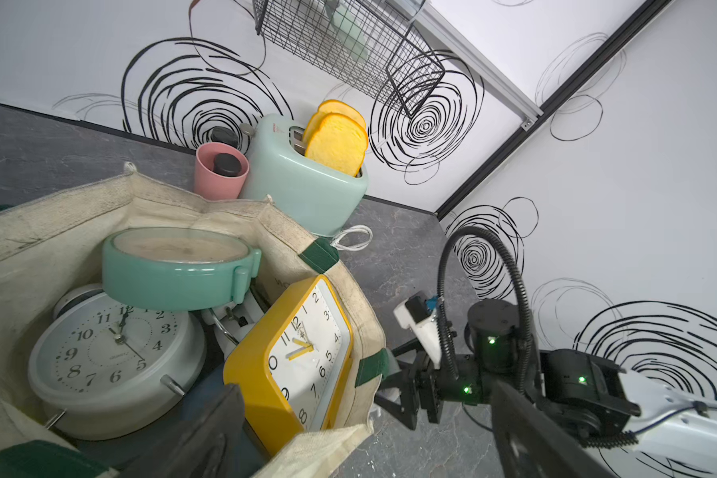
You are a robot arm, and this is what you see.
Operator: Moving forward 6 centimetres, would the gripper's fingertips go farther than the mint-green round clock located at (171, 269)?
(A) Yes (B) No
Robot: (B)
Operator: Looking at the picture, are the fingertips to the right or to the left of the canvas bag located at (107, 202)?
(A) left (B) right
Robot: (B)
Operator: is the white bell-topped alarm clock located at (115, 360) down or up from the mint-green round clock located at (171, 269) in the frame
(A) up (B) down
Robot: (B)
Operator: Alignment check: must the white bell-topped alarm clock located at (115, 360) move left or right in the picture to be in line with the fixed gripper?
(A) right (B) left
Robot: (A)
Operator: The canvas bag located at (107, 202) won't move. To reach it, does the white bell-topped alarm clock located at (115, 360) go up or down in the image?
(A) up (B) down
Robot: (A)
Operator: The mint-green round clock located at (171, 269): move left or right to align with the gripper?
(A) left (B) right
Robot: (B)
